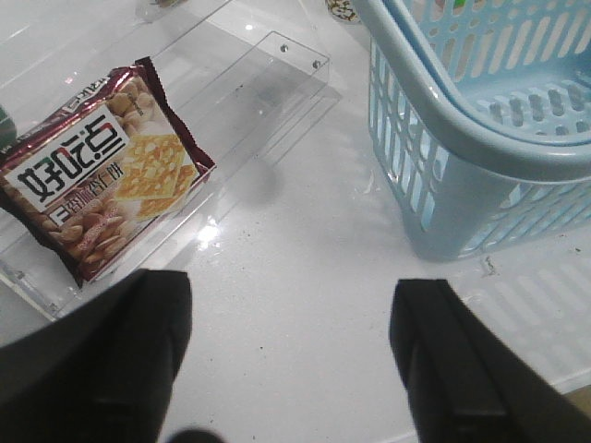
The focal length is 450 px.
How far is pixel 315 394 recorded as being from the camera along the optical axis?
1.077 ft

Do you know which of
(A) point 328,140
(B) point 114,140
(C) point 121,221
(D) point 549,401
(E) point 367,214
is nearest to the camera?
(D) point 549,401

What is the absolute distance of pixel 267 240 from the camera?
0.397 meters

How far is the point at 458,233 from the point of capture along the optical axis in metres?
0.326

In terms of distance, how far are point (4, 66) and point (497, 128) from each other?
0.542 meters

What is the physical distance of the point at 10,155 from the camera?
0.293 metres

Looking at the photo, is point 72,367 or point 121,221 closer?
point 72,367

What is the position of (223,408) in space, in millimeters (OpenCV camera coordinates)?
(-52, 148, 325)

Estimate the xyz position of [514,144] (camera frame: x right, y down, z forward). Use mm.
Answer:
(99, -26, 208)

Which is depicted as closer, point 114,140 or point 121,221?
point 114,140

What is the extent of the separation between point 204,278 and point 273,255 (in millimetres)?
61

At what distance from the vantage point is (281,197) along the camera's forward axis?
0.420 metres

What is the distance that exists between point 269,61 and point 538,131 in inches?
11.47

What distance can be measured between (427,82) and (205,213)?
0.804ft

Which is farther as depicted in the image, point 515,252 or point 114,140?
point 515,252

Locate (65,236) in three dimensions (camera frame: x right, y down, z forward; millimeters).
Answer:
(-167, 26, 329)

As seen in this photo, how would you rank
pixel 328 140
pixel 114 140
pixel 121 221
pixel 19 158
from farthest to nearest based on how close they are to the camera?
1. pixel 328 140
2. pixel 121 221
3. pixel 114 140
4. pixel 19 158

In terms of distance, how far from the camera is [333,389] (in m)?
0.330

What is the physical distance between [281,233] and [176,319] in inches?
11.78

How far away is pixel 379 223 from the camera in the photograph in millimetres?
402

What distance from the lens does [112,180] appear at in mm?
340

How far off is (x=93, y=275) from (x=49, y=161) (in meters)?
0.101

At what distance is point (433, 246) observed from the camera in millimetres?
365
